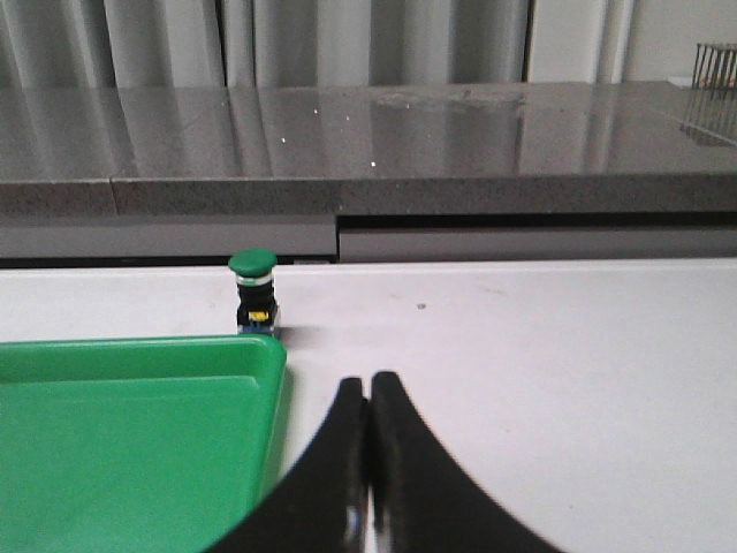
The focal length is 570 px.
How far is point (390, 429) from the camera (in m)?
0.090
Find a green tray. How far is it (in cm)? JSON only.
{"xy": [134, 440], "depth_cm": 37.3}
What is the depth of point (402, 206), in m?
0.576
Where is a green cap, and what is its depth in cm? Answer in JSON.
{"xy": [251, 262], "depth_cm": 43.9}
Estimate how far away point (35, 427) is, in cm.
38.4
